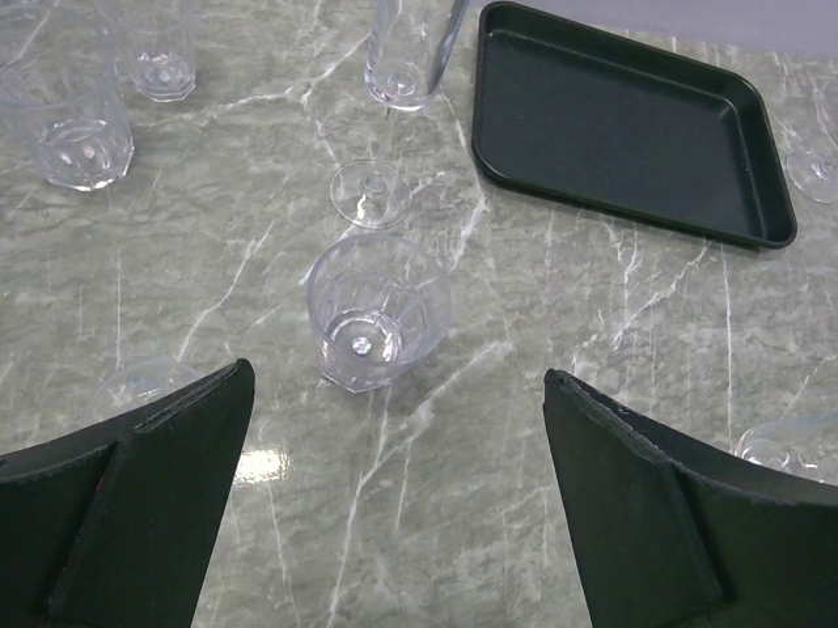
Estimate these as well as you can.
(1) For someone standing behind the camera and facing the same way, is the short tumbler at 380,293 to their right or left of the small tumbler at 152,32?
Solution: right
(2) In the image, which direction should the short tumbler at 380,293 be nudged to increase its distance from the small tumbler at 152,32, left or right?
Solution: right
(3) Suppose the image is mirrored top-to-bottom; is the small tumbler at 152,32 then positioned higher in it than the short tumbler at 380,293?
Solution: no
